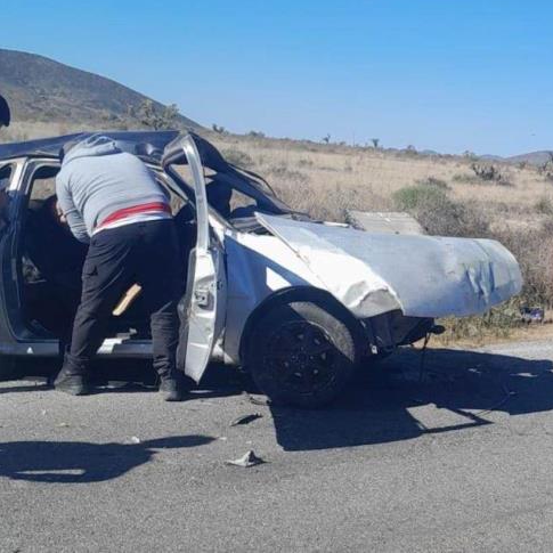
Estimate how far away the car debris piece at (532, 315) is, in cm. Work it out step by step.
Edges: (520, 315), (545, 315)
Physical size ≈ 26.7 cm
Apparent size = 545 - 520 = 25 px
Focal length ≈ 910 px
Distance from the camera = focal length · physical size / apparent size = 910 · 26.7 / 25 = 971.9 cm
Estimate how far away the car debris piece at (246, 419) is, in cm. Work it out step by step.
Edges: (229, 425), (262, 414)
Physical size ≈ 21.6 cm
Apparent size = √((262 - 229)² + (425 - 414)²) = 35 px
Distance from the camera = focal length · physical size / apparent size = 910 · 21.6 / 35 = 561.6 cm
